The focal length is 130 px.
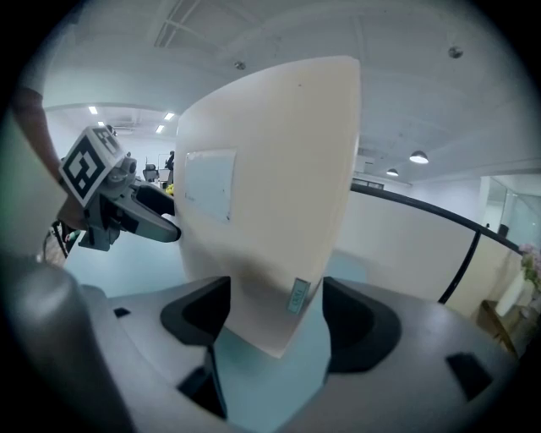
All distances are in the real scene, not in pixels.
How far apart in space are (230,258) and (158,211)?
7.68 inches

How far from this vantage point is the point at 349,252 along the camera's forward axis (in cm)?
44.7

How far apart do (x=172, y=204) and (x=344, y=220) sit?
0.51m

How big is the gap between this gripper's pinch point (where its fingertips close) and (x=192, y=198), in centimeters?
10.6

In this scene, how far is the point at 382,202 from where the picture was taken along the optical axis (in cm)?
36.5

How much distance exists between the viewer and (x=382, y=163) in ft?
15.84

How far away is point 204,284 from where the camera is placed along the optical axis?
2.64 inches

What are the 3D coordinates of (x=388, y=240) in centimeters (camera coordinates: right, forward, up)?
(39.9, 36.3, -9.7)

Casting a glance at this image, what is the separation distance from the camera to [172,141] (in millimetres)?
4419

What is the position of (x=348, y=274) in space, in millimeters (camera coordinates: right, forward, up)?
(228, 350, -194)

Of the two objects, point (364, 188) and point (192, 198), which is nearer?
point (192, 198)

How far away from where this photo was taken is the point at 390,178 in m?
4.79

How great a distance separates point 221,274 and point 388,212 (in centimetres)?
50.8

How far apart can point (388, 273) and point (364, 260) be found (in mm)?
114

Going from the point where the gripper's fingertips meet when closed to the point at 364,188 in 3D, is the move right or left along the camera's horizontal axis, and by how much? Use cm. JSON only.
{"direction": "right", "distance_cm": 33.6}

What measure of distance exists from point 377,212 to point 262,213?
470mm

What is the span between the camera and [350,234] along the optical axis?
0.44 m

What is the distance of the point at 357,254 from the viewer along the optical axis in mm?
432

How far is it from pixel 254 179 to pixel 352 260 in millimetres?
507

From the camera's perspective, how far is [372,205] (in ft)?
1.26

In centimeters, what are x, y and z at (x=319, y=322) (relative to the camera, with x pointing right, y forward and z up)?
(8.6, 19.9, -21.7)
